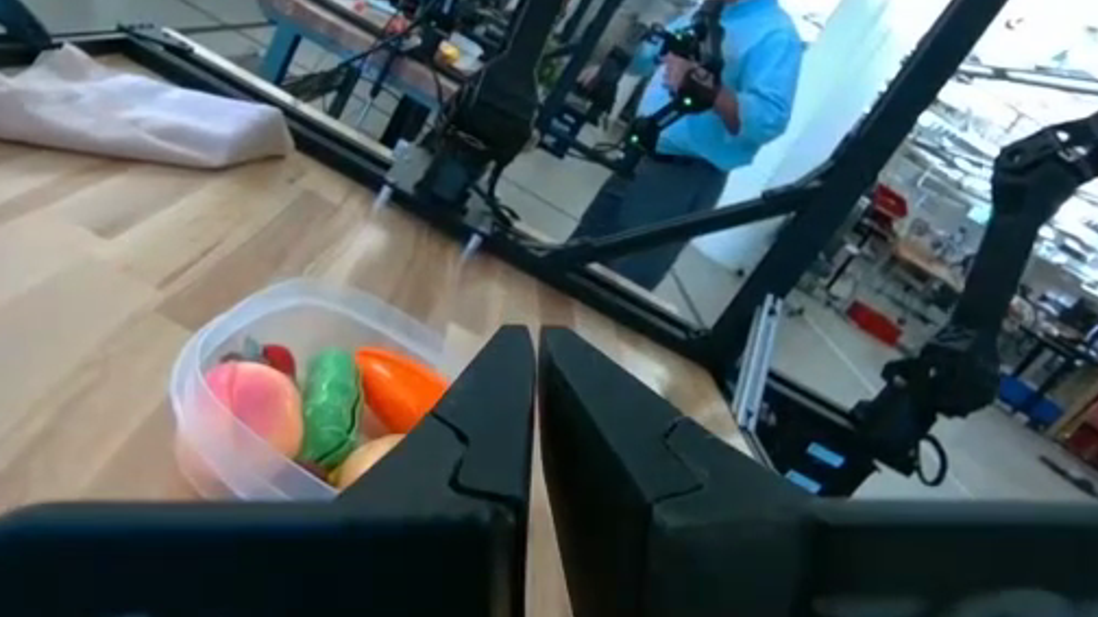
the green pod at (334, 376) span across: 2.8 centimetres.
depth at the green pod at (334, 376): 34.7 centimetres.
